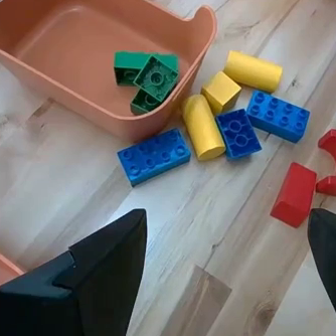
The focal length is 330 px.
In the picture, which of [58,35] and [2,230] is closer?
[2,230]

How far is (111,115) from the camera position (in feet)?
0.857

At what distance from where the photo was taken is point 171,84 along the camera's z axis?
1.020 ft

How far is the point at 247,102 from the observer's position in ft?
1.172

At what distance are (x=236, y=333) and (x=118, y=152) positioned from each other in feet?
0.644

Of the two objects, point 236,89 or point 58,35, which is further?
point 58,35

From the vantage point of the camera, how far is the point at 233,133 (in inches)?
12.56

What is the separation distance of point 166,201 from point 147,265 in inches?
2.46

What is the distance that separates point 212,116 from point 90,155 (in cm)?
12.8

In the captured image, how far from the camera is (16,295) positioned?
0.146 ft

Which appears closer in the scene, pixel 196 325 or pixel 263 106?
pixel 196 325

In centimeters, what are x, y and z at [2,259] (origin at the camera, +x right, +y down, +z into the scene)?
(-11.2, 6.2, 23.1)

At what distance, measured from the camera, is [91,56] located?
1.217 feet

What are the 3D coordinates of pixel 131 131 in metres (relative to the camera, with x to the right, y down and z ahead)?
(-0.031, -0.032, 0.289)

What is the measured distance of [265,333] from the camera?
10.99 inches

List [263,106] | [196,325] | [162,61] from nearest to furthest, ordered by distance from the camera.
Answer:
1. [196,325]
2. [162,61]
3. [263,106]

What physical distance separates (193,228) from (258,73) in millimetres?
176

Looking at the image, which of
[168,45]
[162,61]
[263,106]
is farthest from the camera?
[168,45]

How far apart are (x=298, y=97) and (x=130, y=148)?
0.201m

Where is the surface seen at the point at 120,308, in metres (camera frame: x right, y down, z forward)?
(-0.012, 0.035, 0.081)

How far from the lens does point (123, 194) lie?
32.1cm

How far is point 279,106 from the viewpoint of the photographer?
1.091 ft

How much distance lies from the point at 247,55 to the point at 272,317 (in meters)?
0.264
